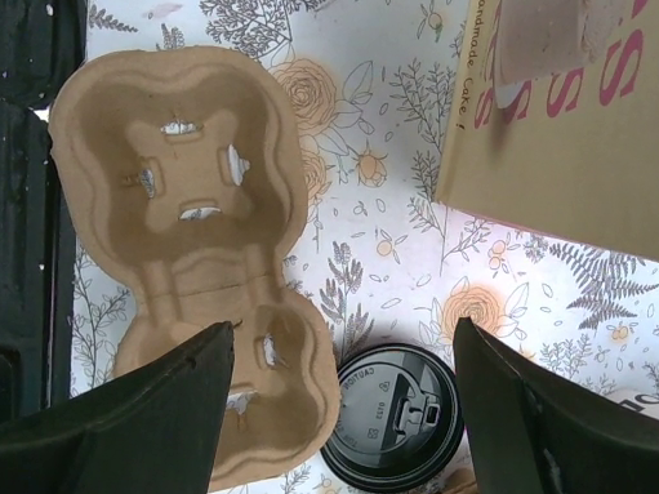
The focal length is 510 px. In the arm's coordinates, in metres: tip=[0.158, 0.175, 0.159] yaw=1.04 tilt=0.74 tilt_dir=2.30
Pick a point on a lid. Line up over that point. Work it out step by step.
Lid: at (397, 434)
Where the gripper would land: (288, 271)
Offset right in the image ≈ 0.070 m
Offset up in the image ≈ -0.112 m
Image right, in the arm's axes = (cos(yaw), sin(yaw)) = (cos(1.04), sin(1.04)) = (0.506, 0.862)
Image up, in the arm's axes = (-sin(yaw), cos(yaw)) = (-0.862, 0.506)
Move = offset right × image right + offset up × image up = 0.070 × (0.506, 0.862) + (-0.112) × (-0.862, 0.506) = (0.132, 0.004) m
Target = tip + move = (0.158, 0.175) + (0.132, 0.004) = (0.290, 0.179) m
Length of the move = √(0.132² + 0.004²) = 0.132 m
Lined up before moving (within 0.02 m)? 0.132 ≥ 0.02, so no
